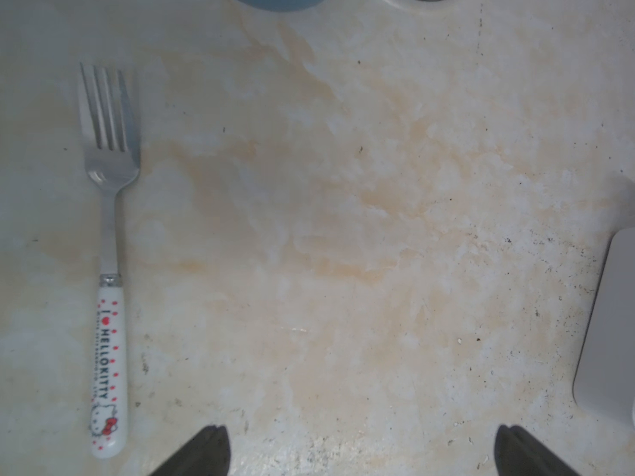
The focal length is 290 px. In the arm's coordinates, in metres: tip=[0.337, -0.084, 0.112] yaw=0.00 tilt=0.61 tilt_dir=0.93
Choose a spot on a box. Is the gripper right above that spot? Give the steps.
Box: pixel (615, 318)
Going straight down, the gripper lands at: (288, 345)
Gap right in the image ≈ 0.305 m
Gap up in the image ≈ -0.002 m
Image right, in the arm's axes = (cos(yaw), sin(yaw)) = (cos(0.00), sin(0.00)) = (1.000, 0.000)
Image up, in the arm's axes = (-sin(yaw), cos(yaw)) = (0.000, 1.000)
Move = gap right × image right + gap up × image up = 0.305 × (1.000, 0.000) + (-0.002) × (0.000, 1.000) = (0.305, -0.002) m
Target = tip + move = (0.337, -0.084) + (0.305, -0.002) = (0.642, -0.086) m
Distance to move = √(0.305² + (-0.002)²) = 0.305 m
Lined up (within 0.02 m)? 0.305 ≥ 0.02, so no
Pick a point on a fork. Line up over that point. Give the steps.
Fork: pixel (109, 265)
Going straight down, the gripper lands at: (288, 345)
Gap right in the image ≈ -0.094 m
Gap up in the image ≈ 0.050 m
Image right, in the arm's axes = (cos(yaw), sin(yaw)) = (cos(0.00), sin(0.00)) = (1.000, 0.000)
Image up, in the arm's axes = (-sin(yaw), cos(yaw)) = (0.000, 1.000)
Move = gap right × image right + gap up × image up = -0.094 × (1.000, 0.000) + 0.050 × (0.000, 1.000) = (-0.094, 0.050) m
Target = tip + move = (0.337, -0.084) + (-0.094, 0.050) = (0.243, -0.034) m
Distance to move = √((-0.094)² + 0.050²) = 0.106 m
Lined up already (within 0.02 m)? 0.106 ≥ 0.02, so no
